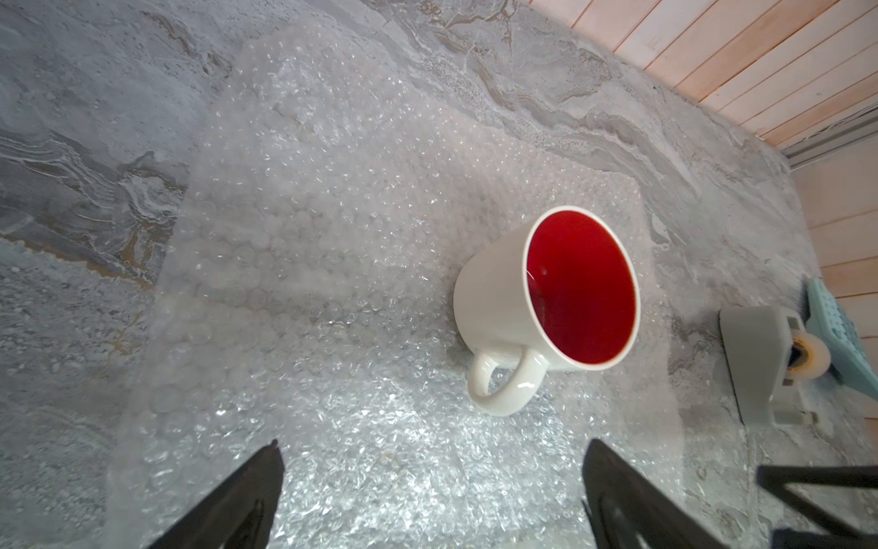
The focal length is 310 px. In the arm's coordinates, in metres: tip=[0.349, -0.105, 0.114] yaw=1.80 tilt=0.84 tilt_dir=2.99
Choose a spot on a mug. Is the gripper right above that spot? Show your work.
Mug: pixel (547, 292)
Where the gripper would land: (367, 418)
Offset right in the picture ~ 0.131 m
Offset up in the picture ~ 0.081 m
Picture right, in the arm's axes = (cos(yaw), sin(yaw)) = (cos(1.80), sin(1.80)) = (-0.227, 0.974)
Picture up, in the arm's axes = (-sin(yaw), cos(yaw)) = (-0.974, -0.227)
Move = offset right * picture right + offset up * picture up = 0.131 * (-0.227, 0.974) + 0.081 * (-0.974, -0.227) = (-0.109, 0.109) m
Target = tip + move = (0.349, -0.105) + (-0.109, 0.109) = (0.240, 0.004) m
Distance to move = sqrt((-0.109)**2 + 0.109**2) = 0.154 m
Lined up (within 0.02 m)? 0.154 >= 0.02, so no
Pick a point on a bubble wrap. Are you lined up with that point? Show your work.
Bubble wrap: pixel (355, 187)
Where the gripper would land: (367, 418)
Offset right in the picture ~ -0.018 m
Offset up in the picture ~ 0.139 m
Picture right, in the arm's axes = (cos(yaw), sin(yaw)) = (cos(1.80), sin(1.80)) = (-0.227, 0.974)
Picture up, in the arm's axes = (-sin(yaw), cos(yaw)) = (-0.974, -0.227)
Move = offset right * picture right + offset up * picture up = -0.018 * (-0.227, 0.974) + 0.139 * (-0.974, -0.227) = (-0.131, -0.049) m
Target = tip + move = (0.349, -0.105) + (-0.131, -0.049) = (0.218, -0.154) m
Distance to move = sqrt((-0.131)**2 + (-0.049)**2) = 0.140 m
Lined up (within 0.02 m)? 0.140 >= 0.02, so no
